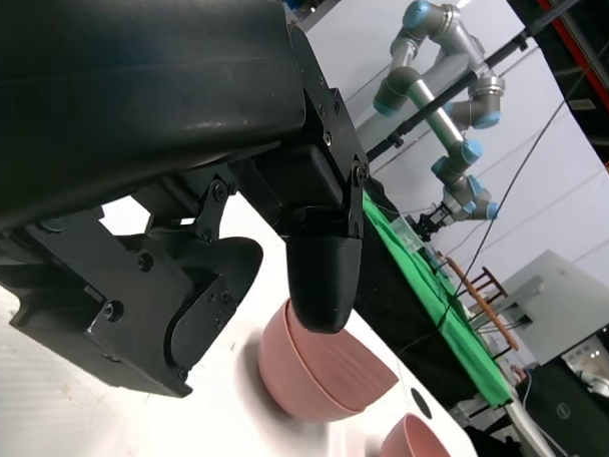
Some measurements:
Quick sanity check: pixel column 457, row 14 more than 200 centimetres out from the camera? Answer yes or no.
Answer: No.
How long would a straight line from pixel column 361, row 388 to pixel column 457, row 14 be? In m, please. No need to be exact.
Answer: 1.78 metres.
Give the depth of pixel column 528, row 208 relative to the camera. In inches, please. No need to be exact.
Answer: 86 inches.
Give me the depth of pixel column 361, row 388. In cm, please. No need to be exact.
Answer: 34 centimetres.
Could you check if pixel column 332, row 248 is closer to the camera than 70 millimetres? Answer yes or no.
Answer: No.
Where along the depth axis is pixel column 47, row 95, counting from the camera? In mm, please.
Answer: 54 millimetres.
